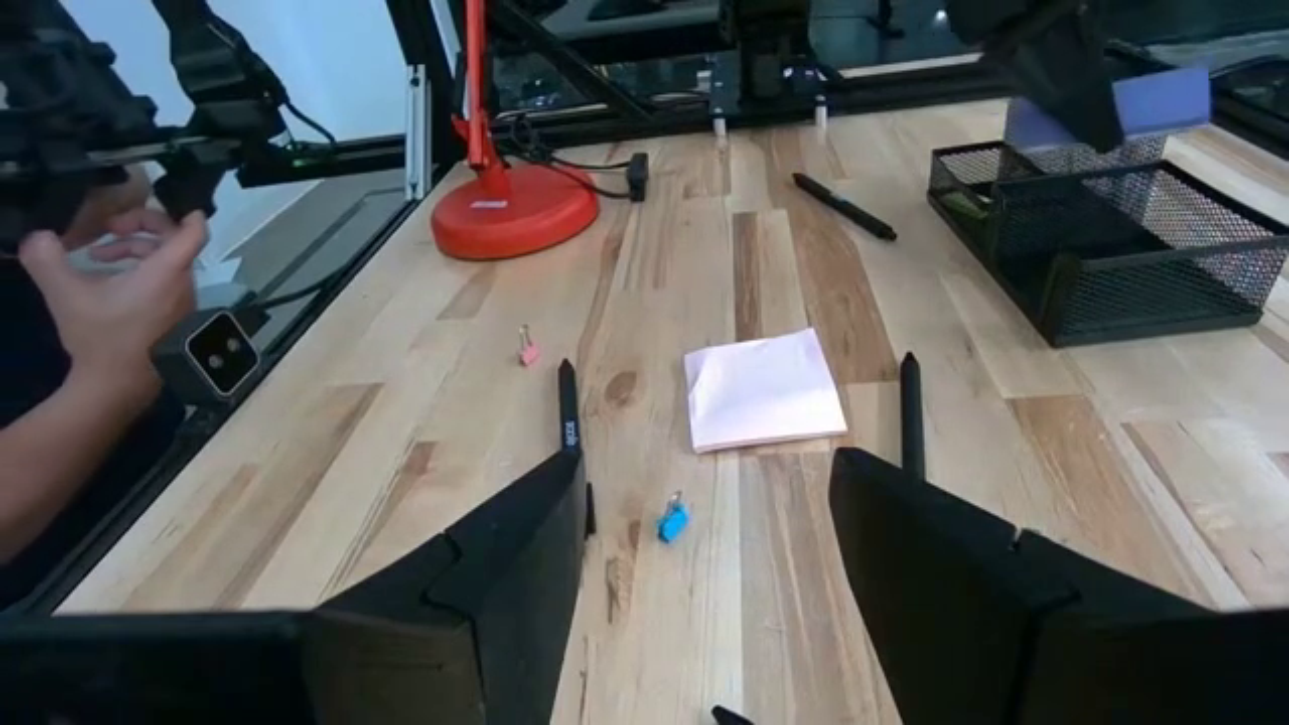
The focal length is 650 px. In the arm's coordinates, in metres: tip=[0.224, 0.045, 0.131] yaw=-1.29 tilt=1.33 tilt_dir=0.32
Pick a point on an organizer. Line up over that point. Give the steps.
Organizer: pixel (1108, 240)
Spot straight below the gripper: below the image
Error right in the image ≈ 0.266 m
Error up in the image ≈ 0.319 m
Image right, in the arm's axes = (cos(yaw), sin(yaw)) = (cos(-1.29), sin(-1.29)) = (0.277, -0.961)
Image up, in the arm's axes = (-sin(yaw), cos(yaw)) = (0.961, 0.277)
Move = error right × image right + error up × image up = 0.266 × (0.277, -0.961) + 0.319 × (0.961, 0.277) = (0.380, -0.167) m
Goal = tip + move = (0.224, 0.045) + (0.380, -0.167) = (0.604, -0.122) m
Length of the move = √(0.380² + (-0.167)²) = 0.415 m
Lined up to begin with (within 0.02 m)? 0.415 ≥ 0.02, so no
